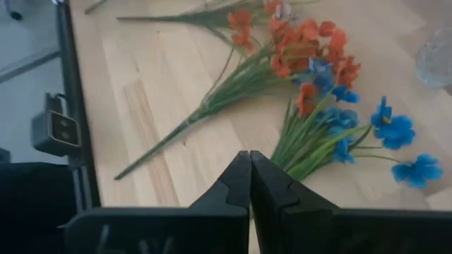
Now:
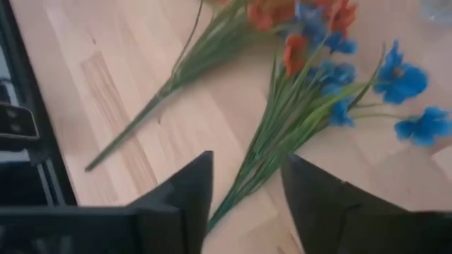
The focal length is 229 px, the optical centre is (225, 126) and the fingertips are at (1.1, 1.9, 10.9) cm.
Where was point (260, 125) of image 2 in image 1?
[273, 156]
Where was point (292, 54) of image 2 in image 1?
[304, 99]
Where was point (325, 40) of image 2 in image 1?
[332, 90]
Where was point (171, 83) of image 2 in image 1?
[199, 112]
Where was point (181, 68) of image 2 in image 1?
[209, 100]
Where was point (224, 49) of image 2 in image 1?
[247, 89]
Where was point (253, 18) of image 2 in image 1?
[274, 67]
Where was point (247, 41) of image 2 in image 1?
[267, 85]
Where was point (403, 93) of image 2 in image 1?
[391, 138]
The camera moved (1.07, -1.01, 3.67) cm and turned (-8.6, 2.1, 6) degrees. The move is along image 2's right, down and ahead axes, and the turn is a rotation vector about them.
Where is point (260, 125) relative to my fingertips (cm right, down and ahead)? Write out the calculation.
Same point in image 1: (273, 156)
Lens distortion: small
With the camera's turn undone = (273, 156) rotated by (8.6, -2.1, -6) degrees = (265, 117)
Parallax in y = 117 - 125 = -8 px, too small to triangulate
Estimated depth ≈ 21.4 cm
Right of the camera ≈ 3.4 cm
Down from the camera ≈ 0.0 cm
Offset = (right, down, depth) - fingertips = (3.4, 0.0, 21.4) - (1.1, 1.9, 10.9) = (2.3, -1.9, 10.5) cm
Between the fingers? no
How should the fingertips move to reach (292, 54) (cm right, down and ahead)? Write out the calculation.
Same point in image 1: (304, 99)
Lens distortion: small
With the camera's turn undone = (304, 99) rotated by (8.6, -2.1, -6) degrees = (292, 56)
Parallax in y = 56 - 54 = 2 px, too small to triangulate
Estimated depth ≈ 19.9 cm
Right of the camera = (x - centre x) * depth / focal length = (292 - 225) * 19.9 / 229 = 5.8 cm
Down from the camera = (y - centre y) * depth / focal length = (54 - 126) * 19.9 / 229 = -6.3 cm
Offset = (right, down, depth) - fingertips = (5.8, -6.3, 19.9) - (1.1, 1.9, 10.9) = (4.7, -8.2, 9.0) cm
Between the fingers? no
